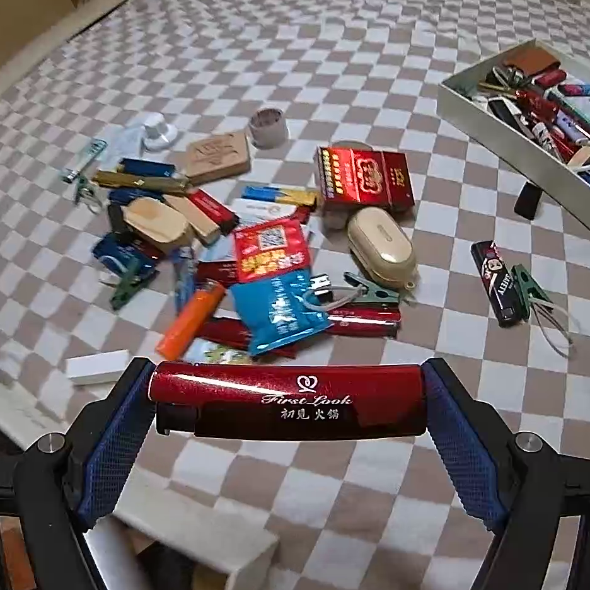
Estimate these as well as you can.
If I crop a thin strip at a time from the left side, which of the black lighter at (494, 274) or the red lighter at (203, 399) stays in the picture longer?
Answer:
the black lighter
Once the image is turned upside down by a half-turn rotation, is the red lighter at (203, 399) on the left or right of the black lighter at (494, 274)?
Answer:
right
